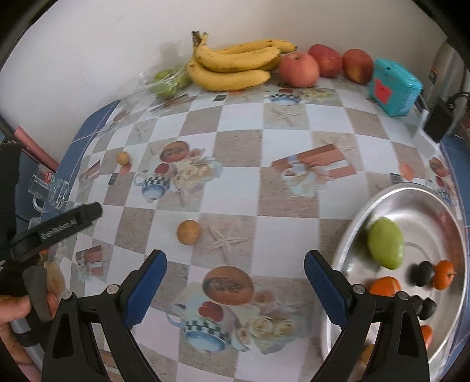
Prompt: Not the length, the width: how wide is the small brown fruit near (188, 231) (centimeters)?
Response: Approx. 2.4 centimeters.

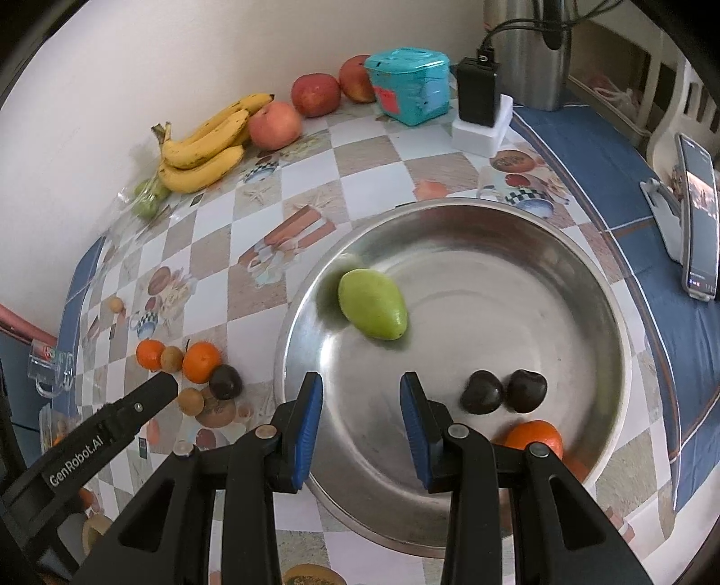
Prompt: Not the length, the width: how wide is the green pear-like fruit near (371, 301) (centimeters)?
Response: Approx. 3.6 centimeters.

